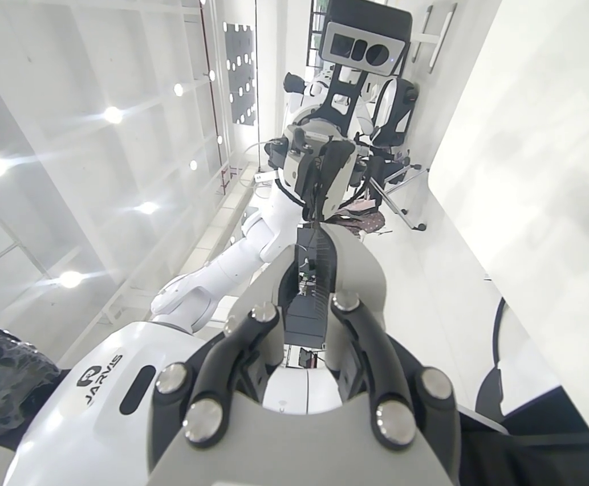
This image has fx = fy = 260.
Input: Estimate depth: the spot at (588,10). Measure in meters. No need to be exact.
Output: It's about 0.28 m away.
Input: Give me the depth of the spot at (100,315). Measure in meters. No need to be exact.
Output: Close to 4.83 m.
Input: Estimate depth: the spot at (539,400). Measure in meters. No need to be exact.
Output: It's roughly 0.58 m from the lens.
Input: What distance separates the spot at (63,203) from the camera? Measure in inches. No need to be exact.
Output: Roughly 163 in.
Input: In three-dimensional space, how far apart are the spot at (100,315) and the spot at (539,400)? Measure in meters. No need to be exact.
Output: That's roughly 6.00 m.
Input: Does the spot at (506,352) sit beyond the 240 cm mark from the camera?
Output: No.
